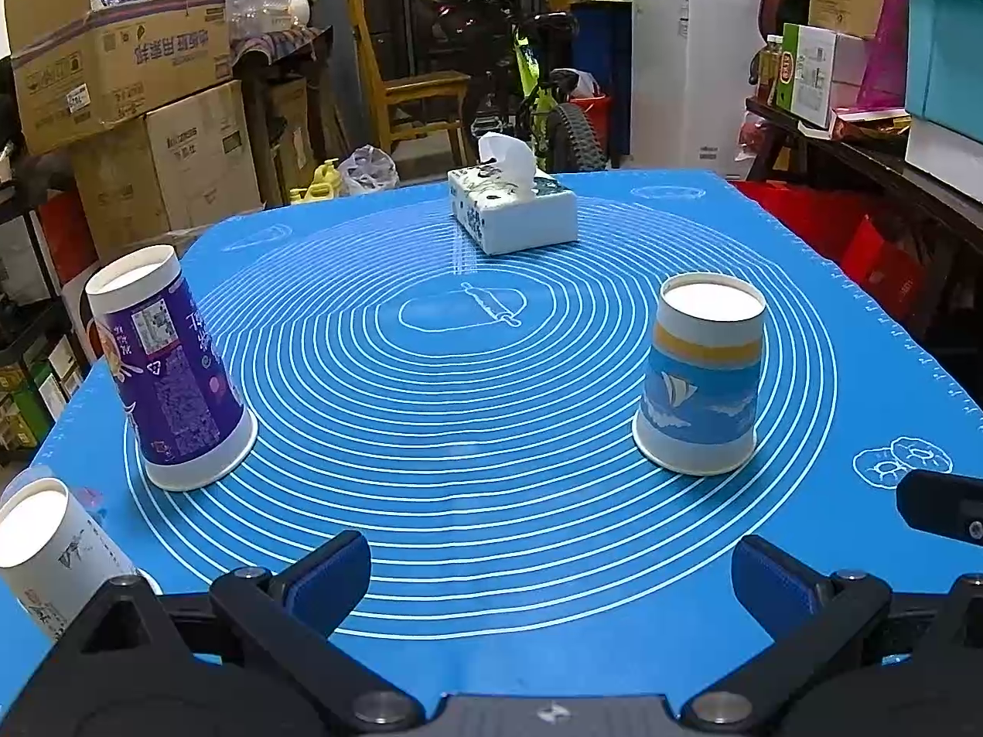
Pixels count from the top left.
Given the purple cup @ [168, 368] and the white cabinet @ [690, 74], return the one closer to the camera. The purple cup, it seems.
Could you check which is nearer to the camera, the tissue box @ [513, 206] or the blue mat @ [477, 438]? the blue mat
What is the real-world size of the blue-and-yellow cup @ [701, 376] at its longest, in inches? Somewhere around 3.9 inches.
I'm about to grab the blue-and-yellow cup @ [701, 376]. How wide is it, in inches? The blue-and-yellow cup @ [701, 376]: about 2.1 inches.
